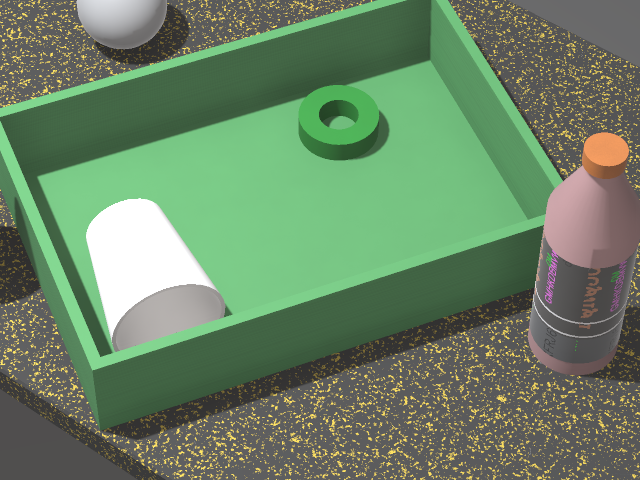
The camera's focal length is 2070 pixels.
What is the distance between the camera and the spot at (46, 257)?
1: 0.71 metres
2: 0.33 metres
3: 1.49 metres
3
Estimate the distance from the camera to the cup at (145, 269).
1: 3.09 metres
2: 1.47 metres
2
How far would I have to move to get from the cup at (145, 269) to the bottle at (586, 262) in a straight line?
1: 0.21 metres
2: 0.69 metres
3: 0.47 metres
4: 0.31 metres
4
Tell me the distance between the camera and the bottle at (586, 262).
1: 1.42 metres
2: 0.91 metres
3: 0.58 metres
1
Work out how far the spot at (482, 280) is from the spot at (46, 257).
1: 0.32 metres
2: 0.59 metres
1
